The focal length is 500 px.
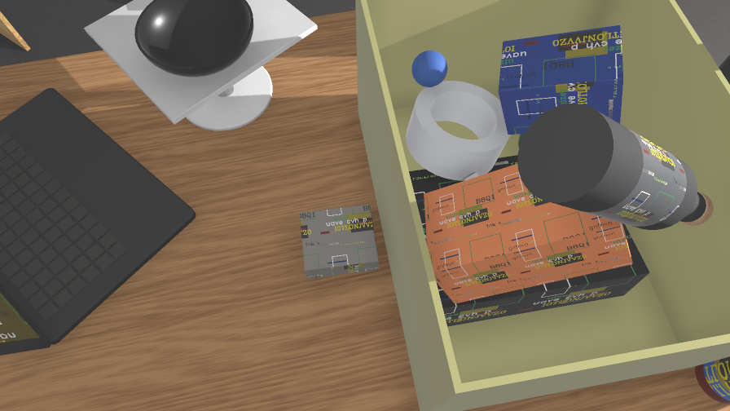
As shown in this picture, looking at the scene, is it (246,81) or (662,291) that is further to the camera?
(246,81)

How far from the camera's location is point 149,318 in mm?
562

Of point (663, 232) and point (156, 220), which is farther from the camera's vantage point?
point (156, 220)

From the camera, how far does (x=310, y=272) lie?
56.6 cm

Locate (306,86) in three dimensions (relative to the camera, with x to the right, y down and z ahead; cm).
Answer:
(-8.4, -17.2, 71.5)

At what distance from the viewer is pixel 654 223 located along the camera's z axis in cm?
35.6

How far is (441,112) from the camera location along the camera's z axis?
23.38 inches

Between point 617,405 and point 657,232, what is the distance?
0.19 m

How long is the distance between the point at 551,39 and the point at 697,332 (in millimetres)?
336

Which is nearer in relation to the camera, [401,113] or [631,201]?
[631,201]

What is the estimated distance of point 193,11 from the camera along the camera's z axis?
58.9cm

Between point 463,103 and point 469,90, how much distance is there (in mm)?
17

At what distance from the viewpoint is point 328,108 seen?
2.285 feet

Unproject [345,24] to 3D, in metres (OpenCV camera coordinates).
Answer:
(-0.030, -0.282, 0.771)

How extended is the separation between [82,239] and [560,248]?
53.1 cm

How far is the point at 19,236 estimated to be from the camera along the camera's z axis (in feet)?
1.96

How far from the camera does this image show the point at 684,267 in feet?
1.70
